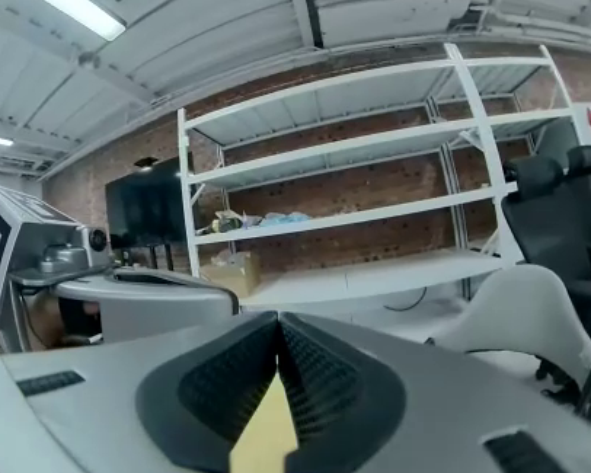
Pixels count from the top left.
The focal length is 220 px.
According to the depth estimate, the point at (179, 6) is 3.0 ft from the camera.
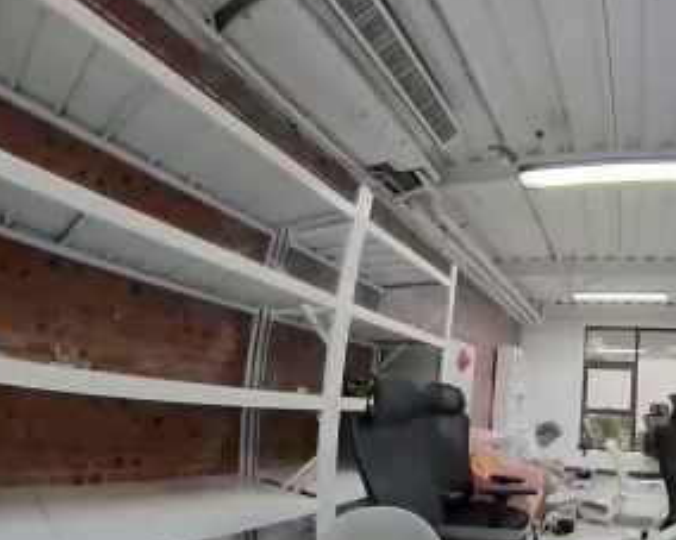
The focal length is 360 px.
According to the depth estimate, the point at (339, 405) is 4.7 ft from the camera.
